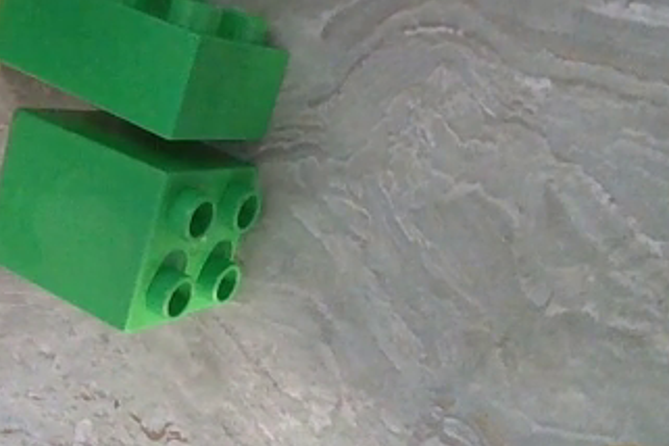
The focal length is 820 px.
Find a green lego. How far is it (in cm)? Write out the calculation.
Position in the image: (119, 219)
Opposite edges: (1, 185), (237, 261)
Apparent size = sqrt((237 - 1)^2 + (261 - 185)^2) = 248 px
Actual size: about 4.9 cm
Distance from the camera = focal length * actual size / apparent size = 820 * 4.9 / 248 = 16.2 cm
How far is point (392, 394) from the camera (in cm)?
16.2
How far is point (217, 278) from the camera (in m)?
0.163
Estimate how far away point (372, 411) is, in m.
0.164
